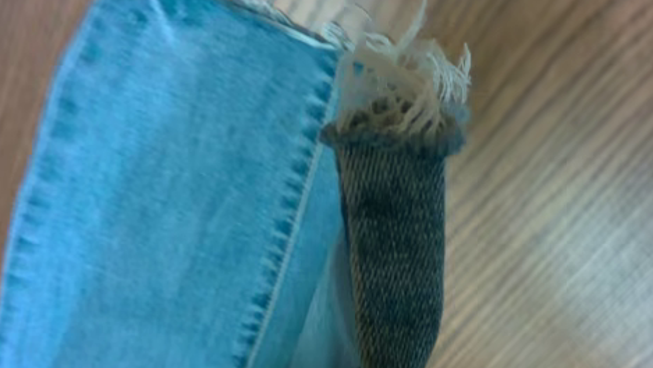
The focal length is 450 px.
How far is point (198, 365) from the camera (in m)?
0.27
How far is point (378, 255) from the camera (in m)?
0.08
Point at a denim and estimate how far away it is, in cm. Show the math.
Pixel: (176, 220)
Edges: (13, 213), (315, 289)
Size in the image = √((315 - 13)² + (289 - 213)²) = 311 px
Actual size ≈ 16.1 cm
Distance from the camera = focal length × actual size / size in the image = 450 × 16.1 / 311 = 23.3 cm
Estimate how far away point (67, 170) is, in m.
0.22
